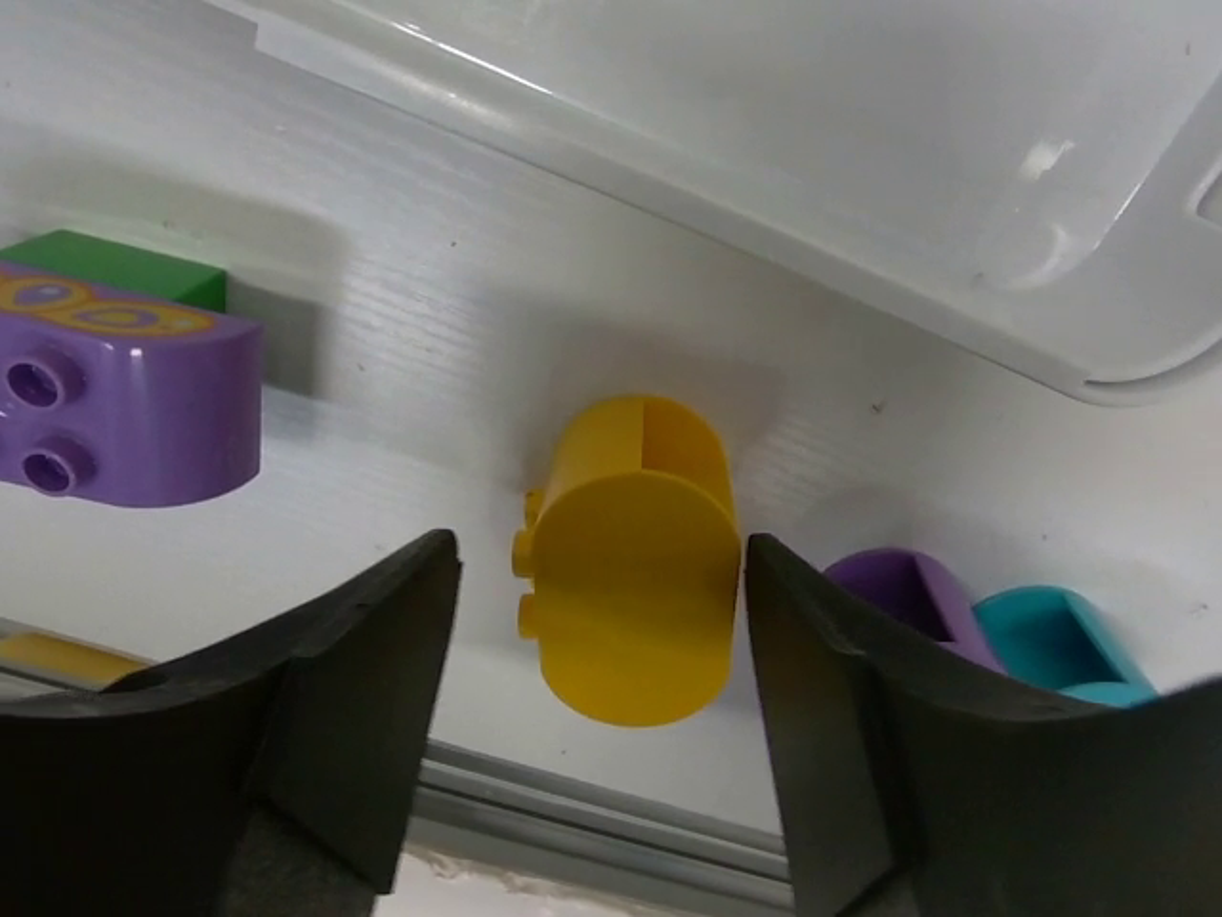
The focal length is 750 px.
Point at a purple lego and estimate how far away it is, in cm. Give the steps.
Pixel: (128, 392)
Endpoints: (130, 293), (130, 505)
Size in pixels = 505 - 293 = 212 px
Physical size ~ 3.6 cm
Distance = focal length * physical size / size in pixels = 750 * 3.6 / 212 = 12.7 cm
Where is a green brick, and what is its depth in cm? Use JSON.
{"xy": [62, 253], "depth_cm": 13.5}
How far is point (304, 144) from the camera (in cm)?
13.2
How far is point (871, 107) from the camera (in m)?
0.123
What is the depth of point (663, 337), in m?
0.148
